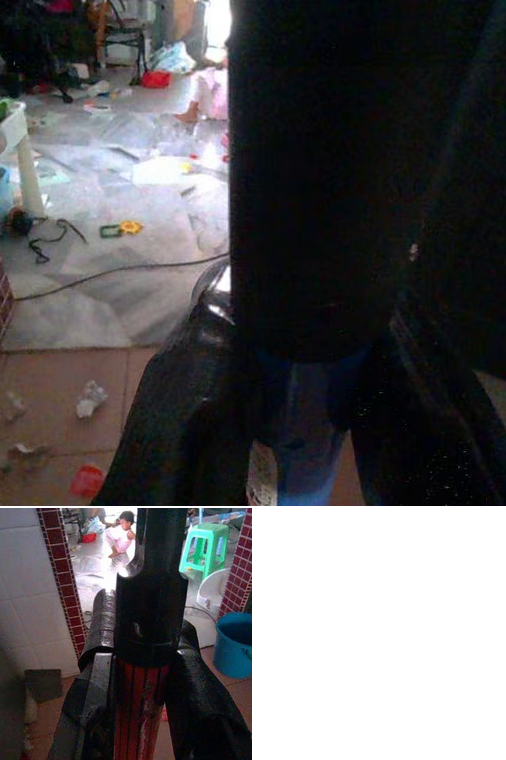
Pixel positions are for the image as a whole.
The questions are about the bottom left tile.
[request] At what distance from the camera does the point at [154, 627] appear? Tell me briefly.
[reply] 0.063 m, roughly.
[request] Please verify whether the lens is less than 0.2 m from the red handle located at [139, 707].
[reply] yes
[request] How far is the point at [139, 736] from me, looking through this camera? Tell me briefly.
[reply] It's about 0.094 m away.
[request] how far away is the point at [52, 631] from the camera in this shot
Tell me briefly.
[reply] It's 0.918 m away.
